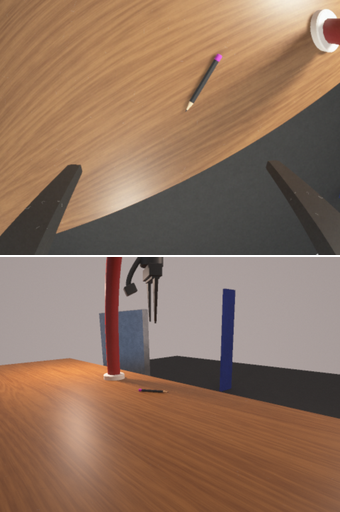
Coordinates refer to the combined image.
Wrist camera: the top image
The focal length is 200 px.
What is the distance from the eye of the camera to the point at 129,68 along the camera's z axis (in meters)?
0.289

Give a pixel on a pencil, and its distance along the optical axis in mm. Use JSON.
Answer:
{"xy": [204, 80], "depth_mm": 304}

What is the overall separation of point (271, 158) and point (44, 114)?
4.571 feet

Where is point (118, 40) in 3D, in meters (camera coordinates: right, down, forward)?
(-0.076, -0.131, 0.269)

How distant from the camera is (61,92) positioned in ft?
0.947

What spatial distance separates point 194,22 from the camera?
271 millimetres

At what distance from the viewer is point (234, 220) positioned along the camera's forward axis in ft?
5.015

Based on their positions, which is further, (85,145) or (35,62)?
(85,145)

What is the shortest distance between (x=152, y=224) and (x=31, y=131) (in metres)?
1.350

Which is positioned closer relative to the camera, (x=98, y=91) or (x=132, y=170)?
(x=98, y=91)

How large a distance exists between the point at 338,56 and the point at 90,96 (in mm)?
533

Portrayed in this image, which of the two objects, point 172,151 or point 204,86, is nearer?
point 204,86

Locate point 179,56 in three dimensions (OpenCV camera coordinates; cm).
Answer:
(1.6, -11.0, 29.1)

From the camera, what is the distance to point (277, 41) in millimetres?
295

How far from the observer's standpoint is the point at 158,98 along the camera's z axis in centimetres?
31.5

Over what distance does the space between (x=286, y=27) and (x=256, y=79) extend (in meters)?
0.119

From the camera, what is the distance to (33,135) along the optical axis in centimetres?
31.2

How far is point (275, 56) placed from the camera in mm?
307
